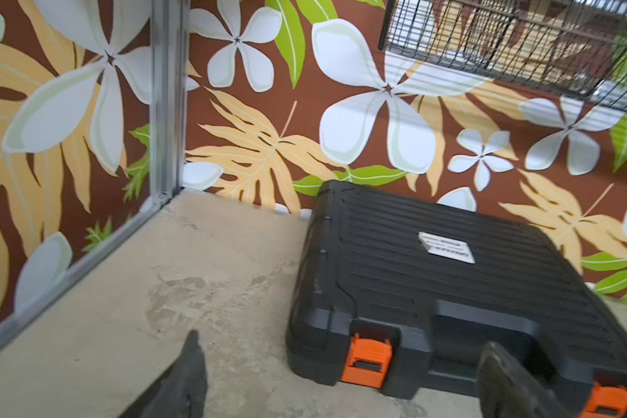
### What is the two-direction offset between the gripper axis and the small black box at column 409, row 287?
right 6.3 centimeters, down 16.4 centimeters

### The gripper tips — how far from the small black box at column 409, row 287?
about 26.2 centimeters

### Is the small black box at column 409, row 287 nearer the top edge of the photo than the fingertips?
yes

